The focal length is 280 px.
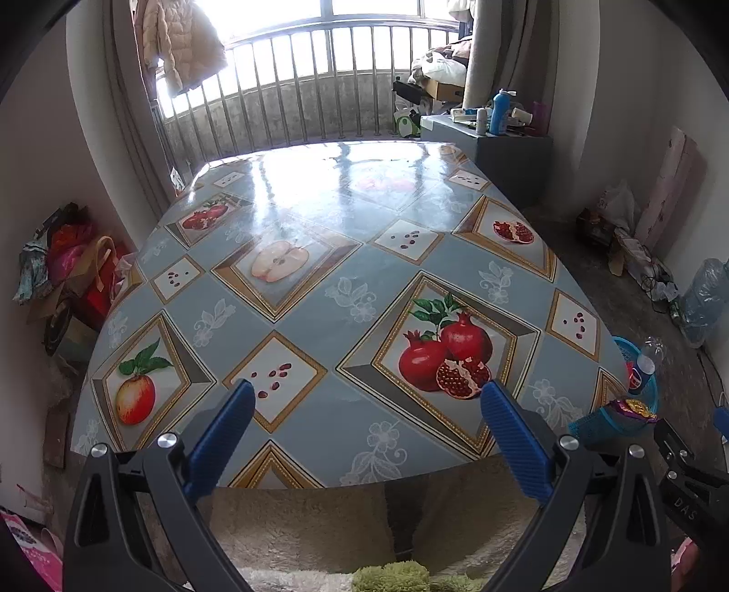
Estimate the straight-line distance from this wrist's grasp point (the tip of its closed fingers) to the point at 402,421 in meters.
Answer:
0.081

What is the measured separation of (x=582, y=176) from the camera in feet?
3.105

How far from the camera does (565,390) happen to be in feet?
0.615

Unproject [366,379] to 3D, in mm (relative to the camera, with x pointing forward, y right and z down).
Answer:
(214, 2, 56)

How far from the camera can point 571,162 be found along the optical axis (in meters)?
0.948

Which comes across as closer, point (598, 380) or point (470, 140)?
point (598, 380)

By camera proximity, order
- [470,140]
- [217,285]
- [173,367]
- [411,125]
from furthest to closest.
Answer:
[411,125] → [470,140] → [217,285] → [173,367]

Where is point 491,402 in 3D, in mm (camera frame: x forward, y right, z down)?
(102, 52, 39)

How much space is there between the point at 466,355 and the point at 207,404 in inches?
8.78

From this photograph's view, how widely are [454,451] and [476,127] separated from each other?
1.129 metres

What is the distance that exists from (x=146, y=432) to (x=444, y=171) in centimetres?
55.4

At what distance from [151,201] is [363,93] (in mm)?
1749

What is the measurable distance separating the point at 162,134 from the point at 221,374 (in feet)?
6.092

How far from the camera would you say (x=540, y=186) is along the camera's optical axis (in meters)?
1.133

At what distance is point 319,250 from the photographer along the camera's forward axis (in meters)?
0.317

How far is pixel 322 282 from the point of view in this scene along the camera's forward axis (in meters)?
0.284

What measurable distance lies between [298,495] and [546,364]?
0.229 m

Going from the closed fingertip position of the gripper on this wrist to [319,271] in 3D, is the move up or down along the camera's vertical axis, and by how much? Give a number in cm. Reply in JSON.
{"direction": "up", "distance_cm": 7.3}

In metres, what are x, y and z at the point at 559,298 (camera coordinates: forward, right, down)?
(0.250, 0.211, -0.009)

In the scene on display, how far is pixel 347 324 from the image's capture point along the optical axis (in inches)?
9.78

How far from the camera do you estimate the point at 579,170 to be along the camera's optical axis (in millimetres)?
925

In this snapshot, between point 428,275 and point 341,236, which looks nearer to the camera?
point 428,275

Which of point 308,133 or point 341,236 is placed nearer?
point 341,236

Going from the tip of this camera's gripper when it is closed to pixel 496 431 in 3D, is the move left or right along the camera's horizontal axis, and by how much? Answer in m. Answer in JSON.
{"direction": "right", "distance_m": 0.052}

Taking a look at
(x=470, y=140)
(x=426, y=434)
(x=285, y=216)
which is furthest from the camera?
(x=470, y=140)

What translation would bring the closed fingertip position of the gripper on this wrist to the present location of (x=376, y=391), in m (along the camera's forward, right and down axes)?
(0.076, 0.009, 0.029)

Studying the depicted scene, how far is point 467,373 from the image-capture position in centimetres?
20.9
